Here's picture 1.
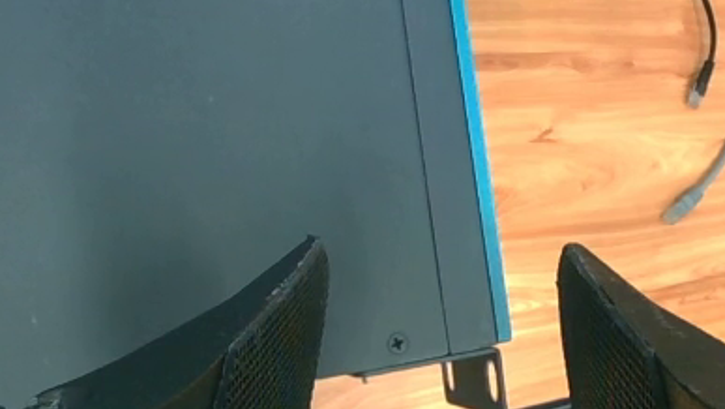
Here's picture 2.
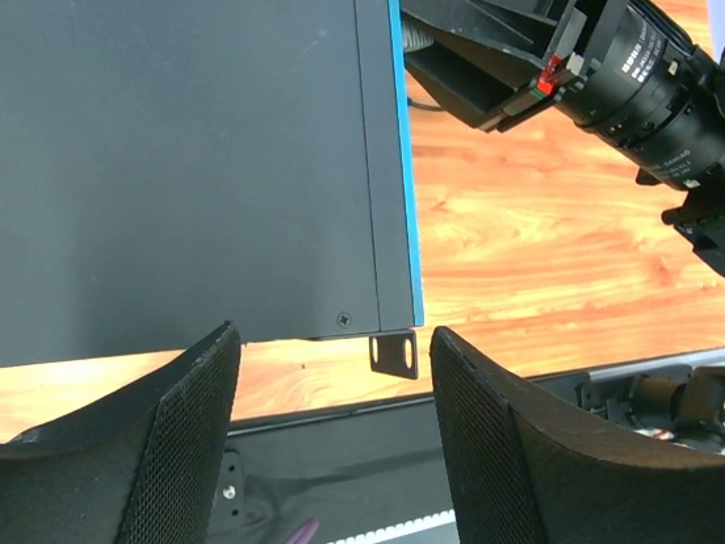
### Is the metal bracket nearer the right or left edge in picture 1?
right

